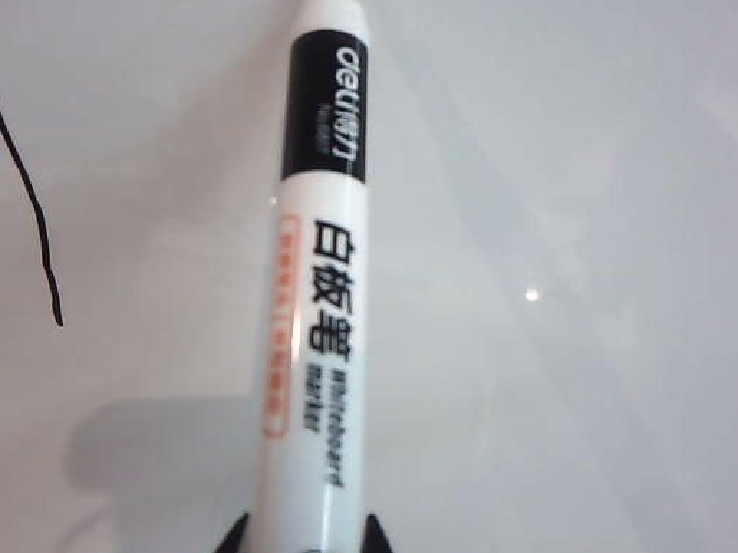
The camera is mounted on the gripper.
1. Work out which of pixel 303,269 and pixel 89,315 is closer to the camera.
pixel 303,269
2. Can you tell how far pixel 7,513 is from the camera? Measure in cm. Digits only.
25.2
3. Looking at this photo, is pixel 287,207 farther from the camera than pixel 38,550? Reply YES or NO.
NO.
4. How far is pixel 322,362 from where the picture was taken? Measure in cm. Digits only.
9.3
